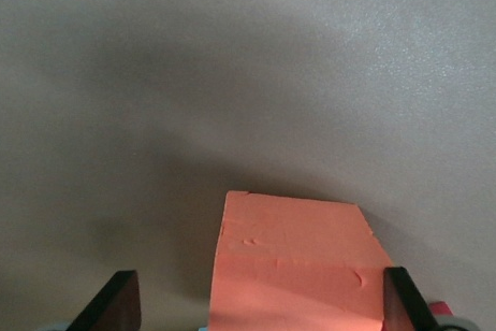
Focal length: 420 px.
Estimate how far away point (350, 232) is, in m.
0.168
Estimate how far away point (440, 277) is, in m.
0.203
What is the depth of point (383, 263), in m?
0.148
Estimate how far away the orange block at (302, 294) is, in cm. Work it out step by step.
Actual size: about 5.7 cm
Opposite edges: (213, 284), (382, 303)
Apparent size = sqrt((382 - 213)^2 + (303 - 284)^2) = 170 px
Distance = focal length * actual size / apparent size = 420 * 5.7 / 170 = 14.1 cm
